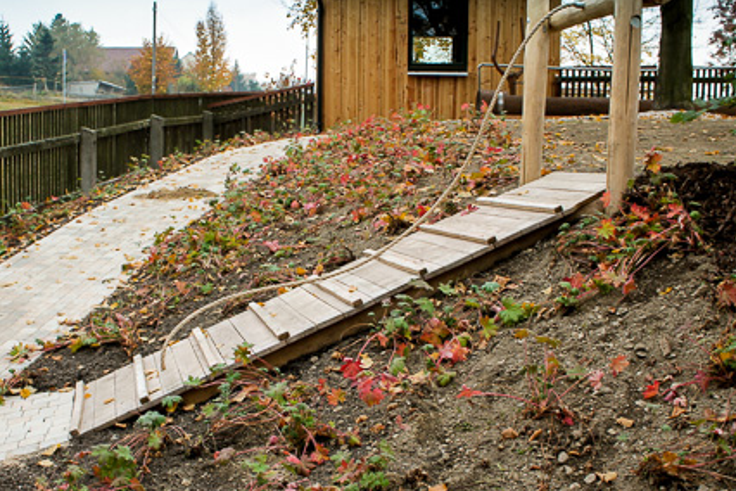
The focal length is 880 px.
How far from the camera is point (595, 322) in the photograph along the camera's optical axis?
4.73 meters

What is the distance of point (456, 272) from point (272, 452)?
1986mm

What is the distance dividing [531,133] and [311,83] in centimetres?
1757

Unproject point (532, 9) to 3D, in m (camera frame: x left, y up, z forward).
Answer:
(-1.26, 1.81, 6.94)

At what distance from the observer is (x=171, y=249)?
946cm

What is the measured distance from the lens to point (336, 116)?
17.9 m

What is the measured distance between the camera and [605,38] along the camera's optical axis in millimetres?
38749

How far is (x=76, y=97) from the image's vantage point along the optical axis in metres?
62.0

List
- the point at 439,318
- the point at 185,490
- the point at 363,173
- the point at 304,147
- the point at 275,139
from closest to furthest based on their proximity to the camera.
the point at 185,490
the point at 439,318
the point at 363,173
the point at 304,147
the point at 275,139

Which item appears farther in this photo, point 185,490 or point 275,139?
point 275,139

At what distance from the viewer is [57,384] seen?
252 inches

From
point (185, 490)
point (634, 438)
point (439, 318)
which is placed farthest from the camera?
point (439, 318)

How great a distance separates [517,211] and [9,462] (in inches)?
150

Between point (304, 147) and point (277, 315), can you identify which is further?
point (304, 147)

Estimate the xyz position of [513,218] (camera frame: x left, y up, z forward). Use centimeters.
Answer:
(-102, 19, 628)

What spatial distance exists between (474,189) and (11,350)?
161 inches

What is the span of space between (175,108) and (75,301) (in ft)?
35.3

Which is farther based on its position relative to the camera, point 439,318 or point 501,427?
point 439,318

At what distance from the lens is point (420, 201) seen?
25.1 ft

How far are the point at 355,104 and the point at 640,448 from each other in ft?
48.3

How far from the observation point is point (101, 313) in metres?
7.90

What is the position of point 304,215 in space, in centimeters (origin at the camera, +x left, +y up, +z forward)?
(64, 31, 895)

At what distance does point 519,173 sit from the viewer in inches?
296
